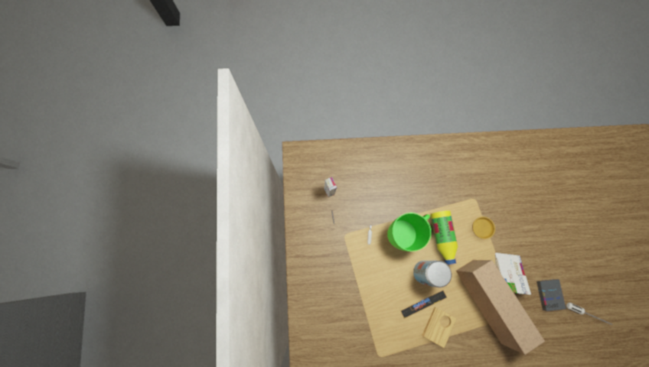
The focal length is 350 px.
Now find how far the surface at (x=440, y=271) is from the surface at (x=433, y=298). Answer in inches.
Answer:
About 5.7 inches
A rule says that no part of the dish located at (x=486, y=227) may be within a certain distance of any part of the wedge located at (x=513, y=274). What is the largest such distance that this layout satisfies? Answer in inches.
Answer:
About 1.9 inches
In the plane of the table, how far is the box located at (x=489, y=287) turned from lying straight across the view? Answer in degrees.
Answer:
About 60°
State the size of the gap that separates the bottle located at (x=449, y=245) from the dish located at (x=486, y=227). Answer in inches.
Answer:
About 2.5 inches
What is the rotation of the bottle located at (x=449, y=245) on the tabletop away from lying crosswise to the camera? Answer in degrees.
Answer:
About 82°
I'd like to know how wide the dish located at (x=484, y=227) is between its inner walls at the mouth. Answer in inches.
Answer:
About 2.3 inches
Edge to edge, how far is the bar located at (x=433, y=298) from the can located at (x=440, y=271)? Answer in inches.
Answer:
About 1.2 inches
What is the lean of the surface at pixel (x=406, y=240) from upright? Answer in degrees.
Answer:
About 90°
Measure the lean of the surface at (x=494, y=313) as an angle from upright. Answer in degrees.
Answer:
About 0°
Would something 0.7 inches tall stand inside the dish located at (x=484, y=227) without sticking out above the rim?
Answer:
No
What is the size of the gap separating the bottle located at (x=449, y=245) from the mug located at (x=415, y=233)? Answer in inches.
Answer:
About 1.0 inches
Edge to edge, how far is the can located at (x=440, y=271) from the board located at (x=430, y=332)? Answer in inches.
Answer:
About 2.5 inches
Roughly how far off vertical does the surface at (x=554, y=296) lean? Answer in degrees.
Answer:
About 90°
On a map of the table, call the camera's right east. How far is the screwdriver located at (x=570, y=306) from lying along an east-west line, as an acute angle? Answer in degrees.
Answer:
About 24°
